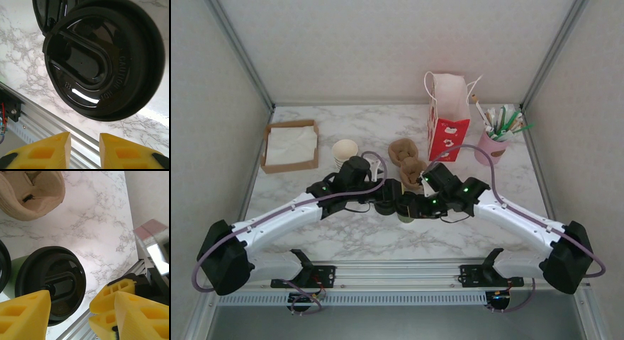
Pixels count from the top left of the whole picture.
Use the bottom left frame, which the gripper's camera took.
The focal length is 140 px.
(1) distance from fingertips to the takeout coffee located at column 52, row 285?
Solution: 5.1 centimeters
